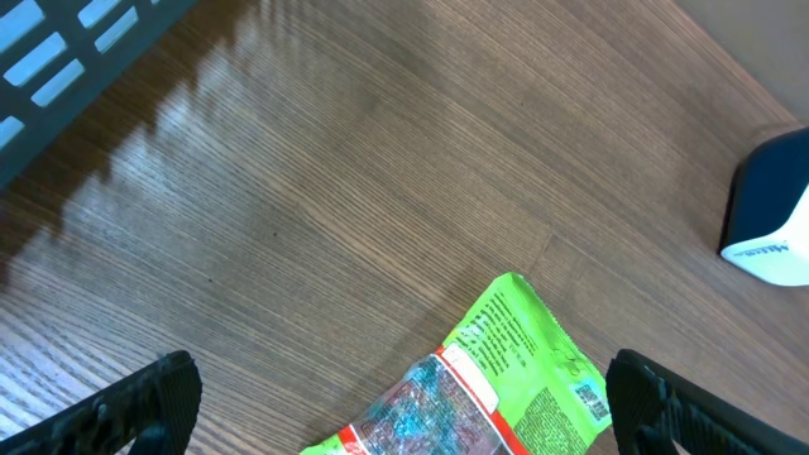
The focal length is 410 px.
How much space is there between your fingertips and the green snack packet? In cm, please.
That's about 18.9 cm.

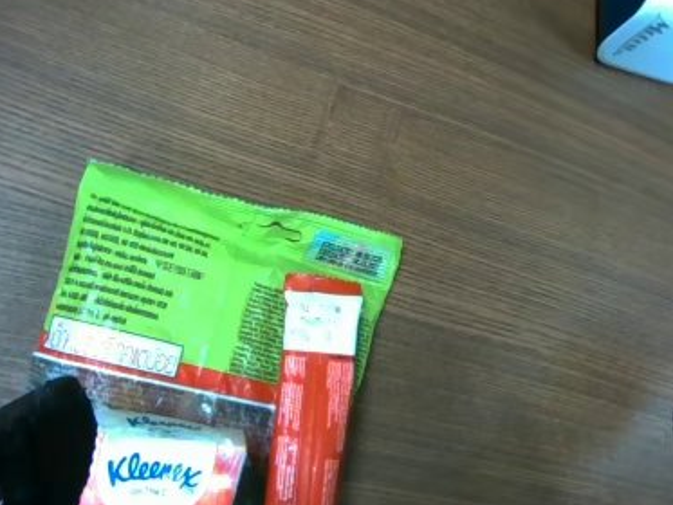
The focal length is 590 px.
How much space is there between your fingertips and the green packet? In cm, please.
That's about 15.8 cm.

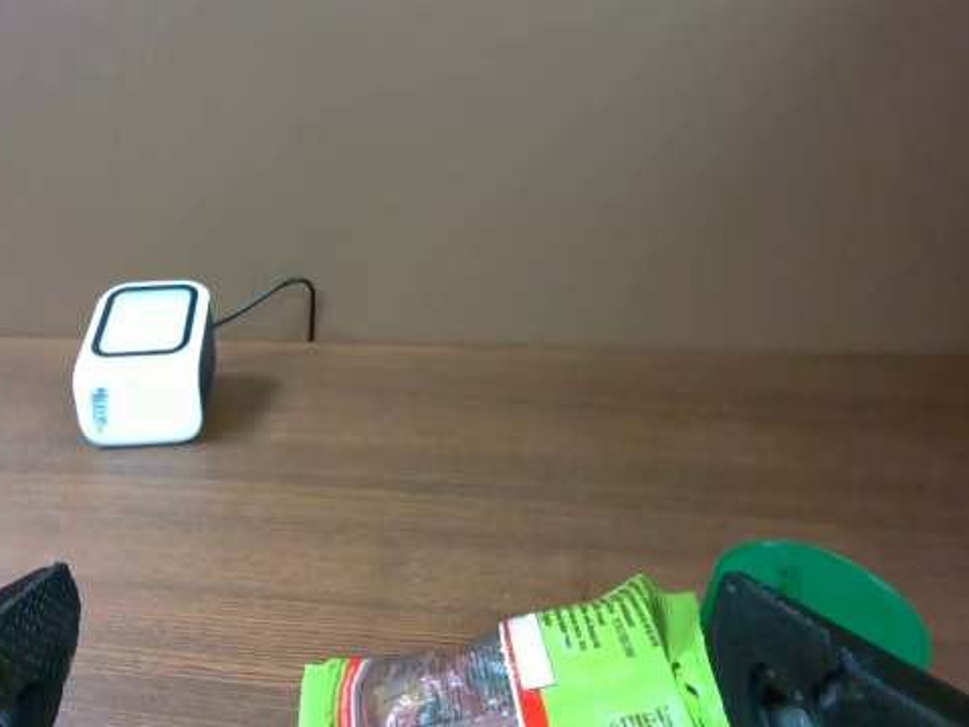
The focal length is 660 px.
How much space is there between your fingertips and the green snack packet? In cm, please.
That's about 16.8 cm.

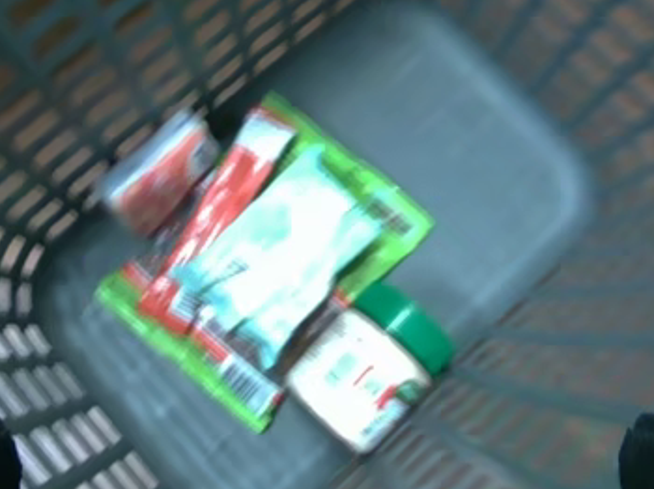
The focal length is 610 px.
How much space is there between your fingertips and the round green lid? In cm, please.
That's about 25.4 cm.

